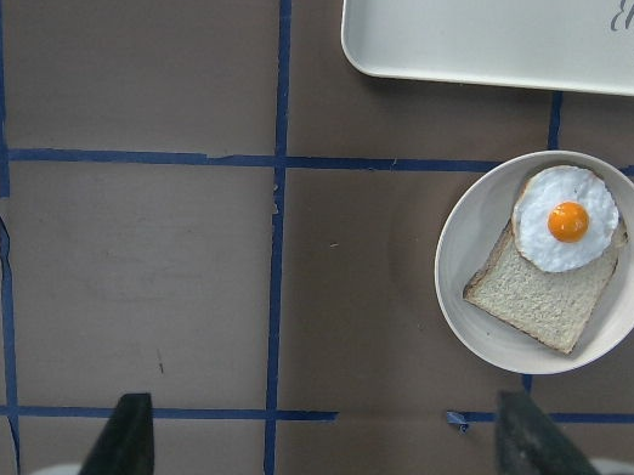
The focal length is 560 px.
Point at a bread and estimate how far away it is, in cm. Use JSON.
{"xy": [545, 305], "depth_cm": 49.8}
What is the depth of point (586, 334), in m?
0.510
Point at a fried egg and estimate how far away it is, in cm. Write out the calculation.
Location: (565, 214)
Edges: (540, 267), (588, 170)
Span in the image = sqrt((588 - 540)**2 + (267 - 170)**2) = 108 px
Real span ~ 9.1 cm
Distance = focal length * real span / span in the image = 560 * 9.1 / 108 = 47.2 cm
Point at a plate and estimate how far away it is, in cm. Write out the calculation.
Location: (479, 218)
Edges: (547, 151), (547, 373)
Span in the image = 373 - 151 = 222 px
Real span ~ 19.8 cm
Distance = focal length * real span / span in the image = 560 * 19.8 / 222 = 49.9 cm
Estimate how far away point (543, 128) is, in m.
0.494
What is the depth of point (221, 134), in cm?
48.7
